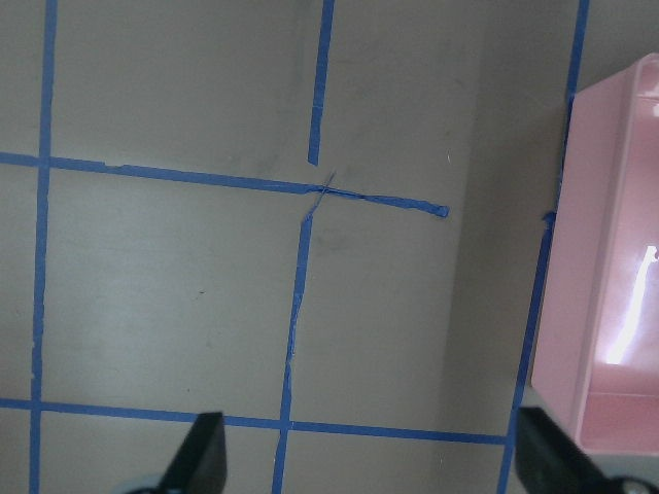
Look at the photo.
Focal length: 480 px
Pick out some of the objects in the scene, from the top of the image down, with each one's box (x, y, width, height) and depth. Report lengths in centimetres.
blue tape strip: [308, 0, 27, 166]; 43.7 cm
blue tape strip: [29, 0, 29, 494]; 44.1 cm
blue tape strip: [566, 0, 24, 107]; 44.7 cm
pink plastic bin: [532, 54, 127, 401]; 48.8 cm
blue tape strip: [0, 152, 40, 15]; 43.3 cm
blue tape strip: [0, 398, 32, 12]; 46.6 cm
blue tape strip: [41, 402, 156, 21]; 47.1 cm
blue tape strip: [224, 416, 57, 13]; 48.1 cm

